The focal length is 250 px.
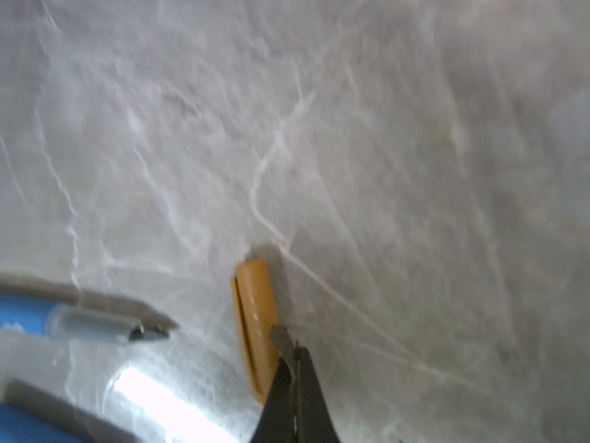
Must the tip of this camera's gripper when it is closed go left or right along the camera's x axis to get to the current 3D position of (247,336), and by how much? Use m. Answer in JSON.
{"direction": "left", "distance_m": 0.017}

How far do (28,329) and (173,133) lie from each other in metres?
0.09

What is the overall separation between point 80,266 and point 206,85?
9.3 cm

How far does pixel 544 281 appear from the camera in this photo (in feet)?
0.39

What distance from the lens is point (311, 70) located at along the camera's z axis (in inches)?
4.70

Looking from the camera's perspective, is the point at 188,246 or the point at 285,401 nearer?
the point at 285,401

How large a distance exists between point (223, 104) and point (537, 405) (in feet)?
0.64

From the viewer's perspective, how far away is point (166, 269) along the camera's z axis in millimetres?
108

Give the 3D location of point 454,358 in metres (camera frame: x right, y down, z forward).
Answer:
(0.073, 0.058, 0.114)

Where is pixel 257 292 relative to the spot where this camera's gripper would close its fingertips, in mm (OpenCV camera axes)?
(-13, -23, 6)

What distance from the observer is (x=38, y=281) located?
0.10 metres

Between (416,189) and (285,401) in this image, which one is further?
(416,189)

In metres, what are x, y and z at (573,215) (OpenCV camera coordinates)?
(0.137, -0.003, 0.123)

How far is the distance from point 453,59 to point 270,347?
0.503 feet

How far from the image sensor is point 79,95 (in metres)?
0.11

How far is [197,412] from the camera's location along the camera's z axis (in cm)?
10.5

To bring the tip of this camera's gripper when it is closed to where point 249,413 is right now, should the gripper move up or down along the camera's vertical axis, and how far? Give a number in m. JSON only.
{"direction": "down", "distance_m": 0.027}

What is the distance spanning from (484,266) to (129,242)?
6.39 inches

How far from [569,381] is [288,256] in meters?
0.14

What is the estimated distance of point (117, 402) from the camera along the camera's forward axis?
0.339 feet

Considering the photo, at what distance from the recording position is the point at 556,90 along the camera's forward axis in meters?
0.13

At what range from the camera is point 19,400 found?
10.1 centimetres

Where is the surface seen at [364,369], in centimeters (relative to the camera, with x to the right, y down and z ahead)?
(3.1, 6.2, 11.1)

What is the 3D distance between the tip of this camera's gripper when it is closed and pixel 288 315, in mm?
19
